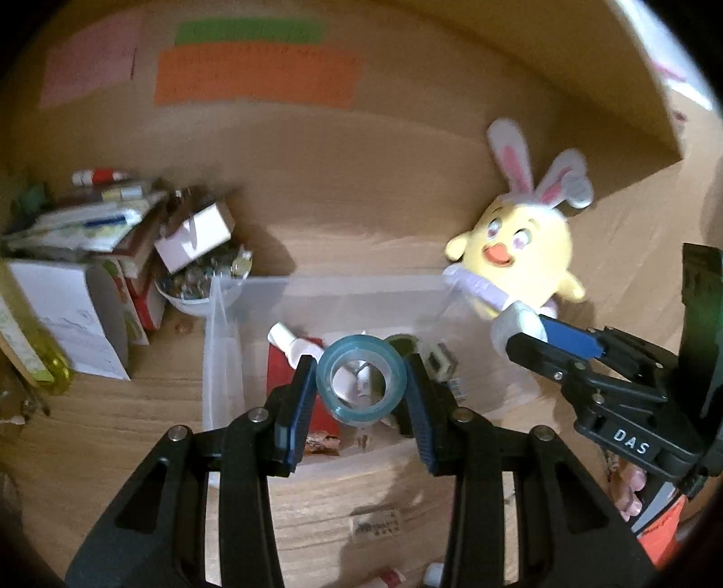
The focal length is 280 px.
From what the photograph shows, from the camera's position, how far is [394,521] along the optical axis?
0.156m

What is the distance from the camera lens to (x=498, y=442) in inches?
2.43

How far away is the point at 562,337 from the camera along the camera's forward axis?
0.505 feet

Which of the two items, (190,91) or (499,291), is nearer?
(190,91)

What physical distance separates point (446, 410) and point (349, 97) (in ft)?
0.942

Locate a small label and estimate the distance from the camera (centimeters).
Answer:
[377,527], 15.0 centimeters

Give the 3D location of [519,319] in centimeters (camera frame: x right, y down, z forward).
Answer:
(10.0, 1.7, 15.3)

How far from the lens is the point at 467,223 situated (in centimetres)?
40.2

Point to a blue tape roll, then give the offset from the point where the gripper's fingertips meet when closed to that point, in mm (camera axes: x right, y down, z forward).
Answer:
[360,385], offset (0, 47, 105)

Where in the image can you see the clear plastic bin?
(217,362)

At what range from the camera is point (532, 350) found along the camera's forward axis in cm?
13.4

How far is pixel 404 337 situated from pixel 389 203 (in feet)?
0.579

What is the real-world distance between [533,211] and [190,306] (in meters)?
0.395

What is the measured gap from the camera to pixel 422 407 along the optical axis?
85 mm

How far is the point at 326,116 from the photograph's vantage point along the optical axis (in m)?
0.245

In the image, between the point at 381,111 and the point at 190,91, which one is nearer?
the point at 190,91

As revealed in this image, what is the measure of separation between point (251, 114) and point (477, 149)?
28.2 centimetres

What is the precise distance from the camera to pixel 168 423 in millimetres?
177

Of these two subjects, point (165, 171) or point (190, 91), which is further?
point (165, 171)

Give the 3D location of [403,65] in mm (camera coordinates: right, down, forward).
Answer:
(46, -241, 219)
